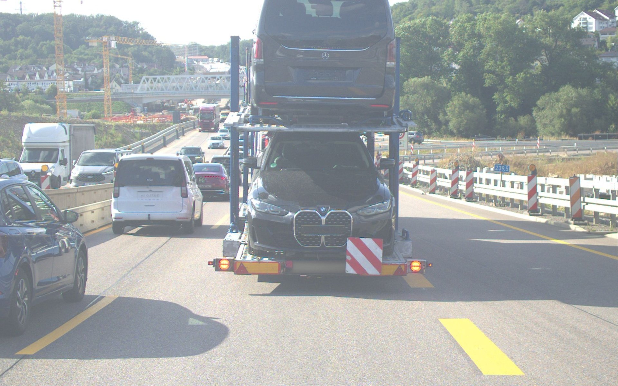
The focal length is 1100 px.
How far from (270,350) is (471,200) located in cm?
3292

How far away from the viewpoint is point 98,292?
1372 centimetres

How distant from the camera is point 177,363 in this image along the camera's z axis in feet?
28.8

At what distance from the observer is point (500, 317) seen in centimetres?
1127

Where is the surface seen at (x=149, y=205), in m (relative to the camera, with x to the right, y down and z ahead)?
(-3.43, 0.35, 23.97)

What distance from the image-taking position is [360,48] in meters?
13.4

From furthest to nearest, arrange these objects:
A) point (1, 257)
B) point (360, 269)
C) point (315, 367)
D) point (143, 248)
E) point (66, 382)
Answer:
point (143, 248) > point (360, 269) > point (1, 257) > point (315, 367) > point (66, 382)

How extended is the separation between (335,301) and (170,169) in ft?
39.9

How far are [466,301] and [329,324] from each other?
258 cm

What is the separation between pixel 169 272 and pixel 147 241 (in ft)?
21.3

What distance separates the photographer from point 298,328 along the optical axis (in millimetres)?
10651

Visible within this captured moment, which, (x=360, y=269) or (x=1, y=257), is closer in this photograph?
(x=1, y=257)

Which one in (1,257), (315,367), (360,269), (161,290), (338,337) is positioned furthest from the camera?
(161,290)

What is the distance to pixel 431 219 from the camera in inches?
1206

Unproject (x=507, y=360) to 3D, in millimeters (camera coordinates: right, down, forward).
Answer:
(1596, 1354, 8762)

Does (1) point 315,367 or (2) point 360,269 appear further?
(2) point 360,269

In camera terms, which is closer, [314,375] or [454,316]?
[314,375]

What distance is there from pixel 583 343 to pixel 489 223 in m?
19.2

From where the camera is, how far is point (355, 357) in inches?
351

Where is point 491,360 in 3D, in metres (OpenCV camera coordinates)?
(1.48, 1.36, 8.82)

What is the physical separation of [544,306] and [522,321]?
143 cm

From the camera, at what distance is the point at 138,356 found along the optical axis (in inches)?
355

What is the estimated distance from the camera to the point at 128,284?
14.5m
